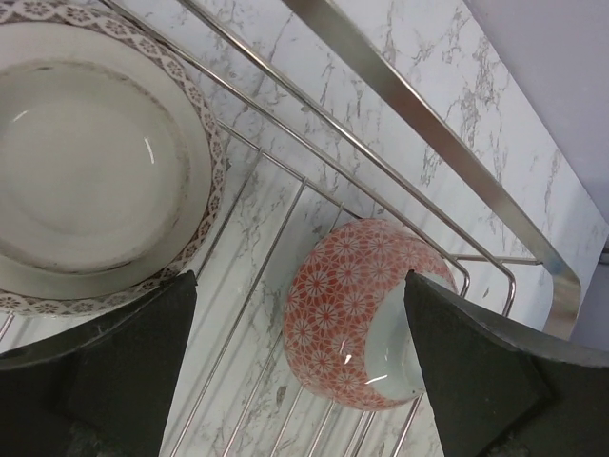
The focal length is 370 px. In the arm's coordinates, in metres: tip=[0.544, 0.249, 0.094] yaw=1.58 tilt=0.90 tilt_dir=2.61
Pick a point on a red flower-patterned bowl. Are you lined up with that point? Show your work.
Red flower-patterned bowl: pixel (347, 305)
Going straight down, the gripper lands at: (227, 252)
Gap right in the picture: about 0.041 m
Gap up in the picture: about -0.022 m
Picture right, in the arm's axes = (cos(yaw), sin(yaw)) = (cos(1.58), sin(1.58)) = (-0.009, 1.000)
Picture up, in the arm's axes = (-sin(yaw), cos(yaw)) = (-1.000, -0.009)
Move = gap right * picture right + gap up * picture up = 0.041 * (-0.009, 1.000) + (-0.022) * (-1.000, -0.009) = (0.022, 0.041) m
New position = tip + move = (0.544, 0.249) + (0.022, 0.041) = (0.566, 0.290) m
Distance to move = sqrt(0.022^2 + 0.041^2) = 0.047 m
Lined up (within 0.02 m)? 0.047 >= 0.02, so no
